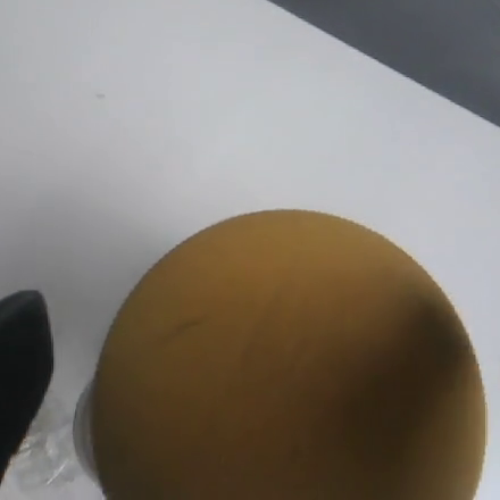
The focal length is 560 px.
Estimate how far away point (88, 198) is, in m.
0.313
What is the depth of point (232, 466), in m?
0.123
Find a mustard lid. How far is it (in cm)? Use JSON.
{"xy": [291, 364], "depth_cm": 13.3}
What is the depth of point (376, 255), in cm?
14.6
